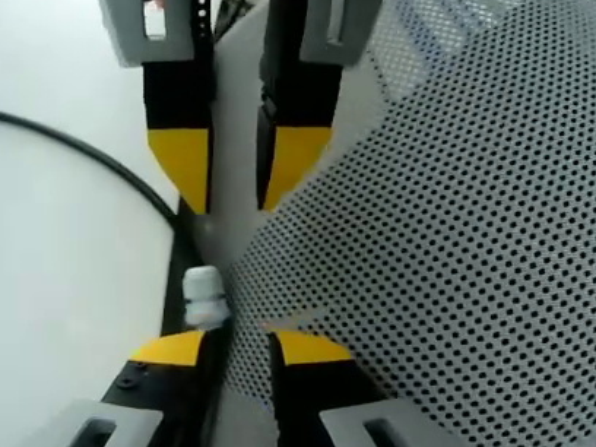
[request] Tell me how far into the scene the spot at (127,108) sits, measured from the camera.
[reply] 0.162 m
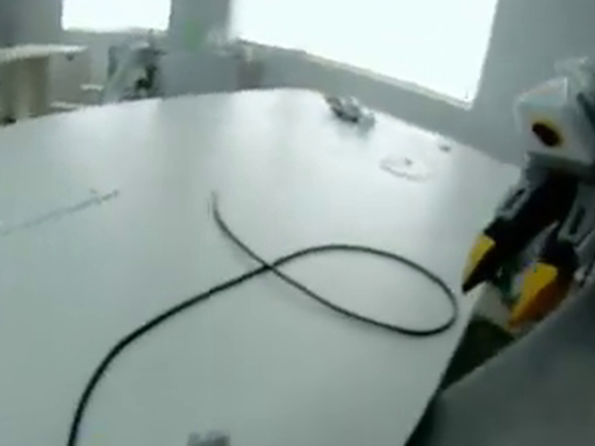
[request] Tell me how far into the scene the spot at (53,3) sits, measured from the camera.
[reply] 3.750 m
